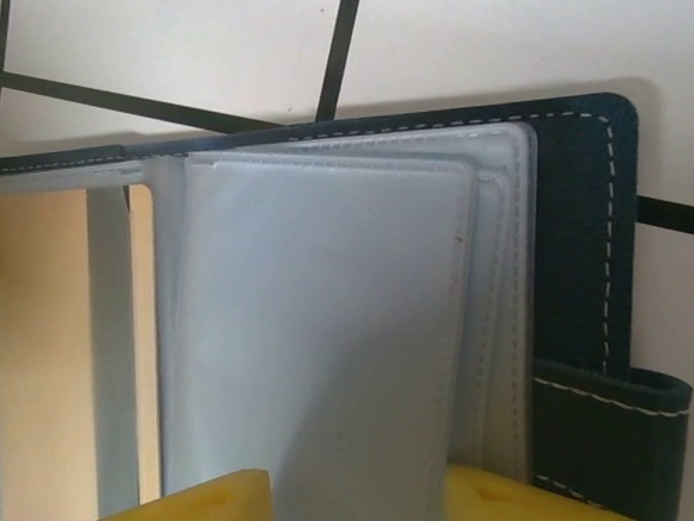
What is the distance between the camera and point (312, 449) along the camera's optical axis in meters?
0.10

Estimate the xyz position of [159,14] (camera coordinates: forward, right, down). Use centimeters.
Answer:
(12.3, -4.1, -5.4)

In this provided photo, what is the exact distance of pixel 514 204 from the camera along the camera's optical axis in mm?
85

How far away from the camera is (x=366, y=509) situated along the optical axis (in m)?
0.10

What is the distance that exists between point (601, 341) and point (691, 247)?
0.76 inches

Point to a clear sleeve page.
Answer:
(312, 328)

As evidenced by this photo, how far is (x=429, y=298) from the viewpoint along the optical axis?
8.9 centimetres

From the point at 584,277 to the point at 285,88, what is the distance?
6.6cm

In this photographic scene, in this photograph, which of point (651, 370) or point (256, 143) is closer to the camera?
point (651, 370)

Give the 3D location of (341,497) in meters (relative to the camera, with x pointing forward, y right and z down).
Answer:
(0.098, -0.001, 0.043)

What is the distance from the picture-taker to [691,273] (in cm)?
8.2

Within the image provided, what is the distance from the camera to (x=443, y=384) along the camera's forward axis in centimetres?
8.9

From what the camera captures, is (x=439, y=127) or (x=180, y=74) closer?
(x=439, y=127)

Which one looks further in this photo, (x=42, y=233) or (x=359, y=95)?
(x=42, y=233)

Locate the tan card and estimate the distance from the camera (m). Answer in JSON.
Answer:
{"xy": [32, 356], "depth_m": 0.131}

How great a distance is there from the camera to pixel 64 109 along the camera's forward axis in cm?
13.7

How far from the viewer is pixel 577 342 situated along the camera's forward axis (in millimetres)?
83
